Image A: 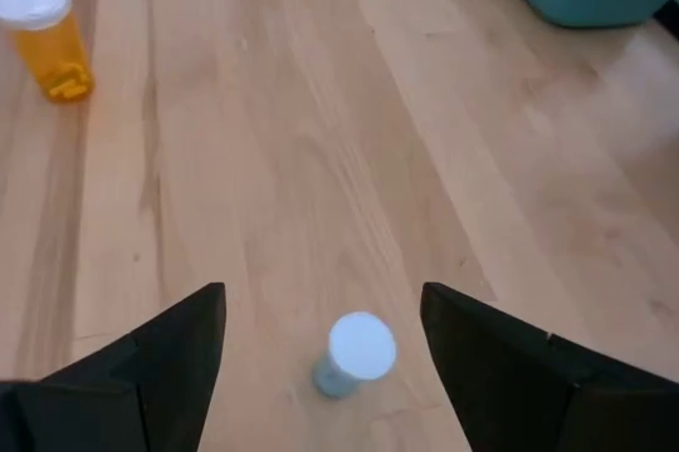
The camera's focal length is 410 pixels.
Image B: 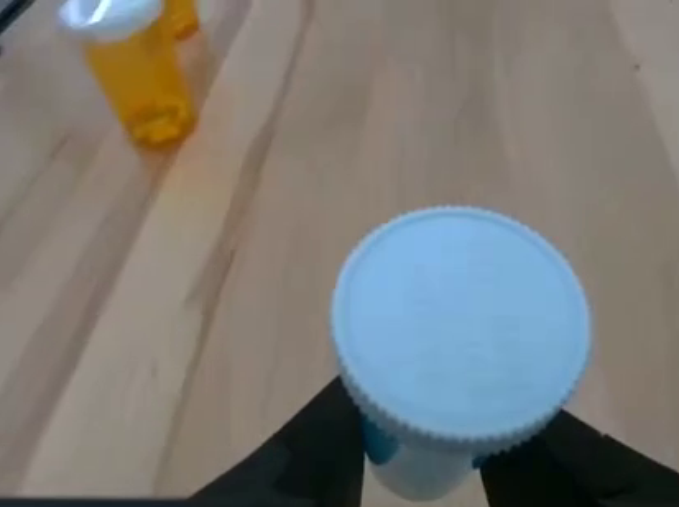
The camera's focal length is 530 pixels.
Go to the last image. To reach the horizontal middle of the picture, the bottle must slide right.
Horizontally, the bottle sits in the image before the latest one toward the left.
